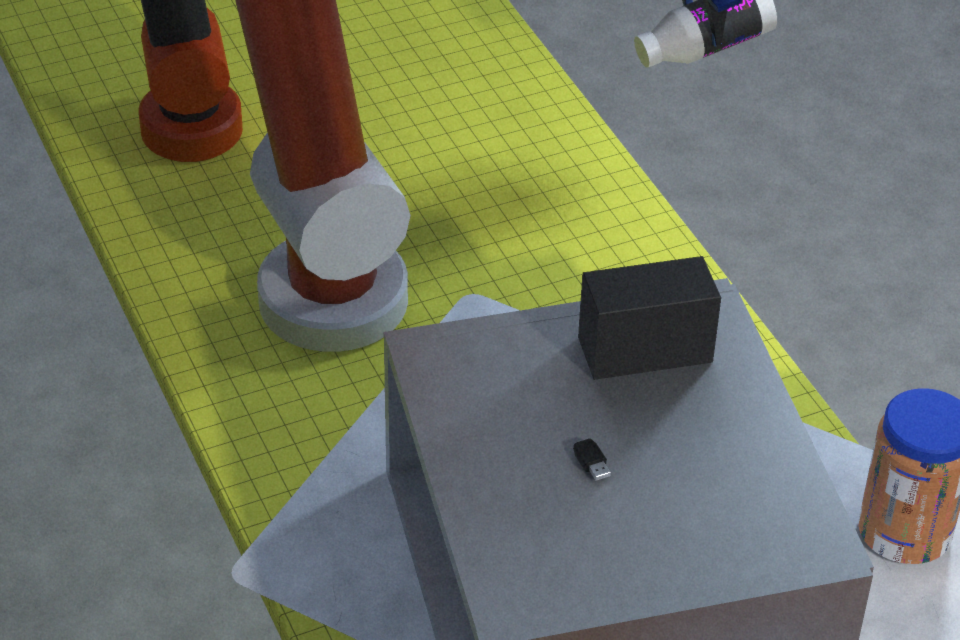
<question>Between the spot at pixel x=900, y=383 and the box at pixel x=648, y=317, which is nearer the lens?</question>
<answer>the box at pixel x=648, y=317</answer>
<question>Between the jar at pixel x=914, y=478 and the bottle at pixel x=695, y=32, which is nearer the lens?</question>
<answer>the jar</answer>
<question>Between the spot at pixel x=194, y=153 and the plug at pixel x=591, y=458, which is nearer the lens?</question>
<answer>the plug at pixel x=591, y=458</answer>
<question>Between the spot at pixel x=435, y=145 and the spot at pixel x=898, y=532, which is nearer the lens?</question>
<answer>the spot at pixel x=898, y=532</answer>
